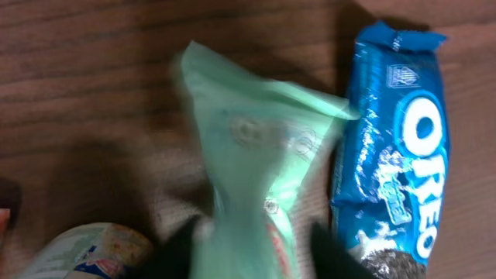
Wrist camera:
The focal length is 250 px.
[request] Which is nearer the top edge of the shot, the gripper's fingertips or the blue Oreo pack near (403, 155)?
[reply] the blue Oreo pack near (403, 155)
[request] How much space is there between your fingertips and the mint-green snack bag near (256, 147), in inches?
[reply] 1.8
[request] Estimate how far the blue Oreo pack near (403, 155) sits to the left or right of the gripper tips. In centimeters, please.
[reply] right 7.9
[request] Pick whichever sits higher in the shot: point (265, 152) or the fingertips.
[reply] point (265, 152)
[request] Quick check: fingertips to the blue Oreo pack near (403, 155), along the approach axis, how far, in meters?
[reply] 0.040
